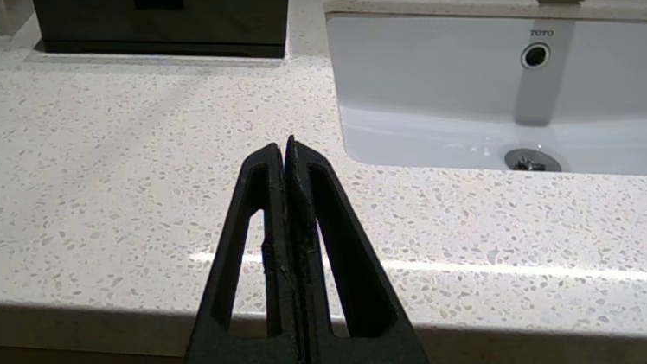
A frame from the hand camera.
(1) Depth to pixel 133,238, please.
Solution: 30.7 centimetres
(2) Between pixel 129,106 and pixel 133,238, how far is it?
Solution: 14.5 centimetres
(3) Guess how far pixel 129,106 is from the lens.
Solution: 41.4 centimetres
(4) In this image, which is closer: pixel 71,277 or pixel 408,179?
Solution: pixel 71,277
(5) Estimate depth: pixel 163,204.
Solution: 33.1 centimetres
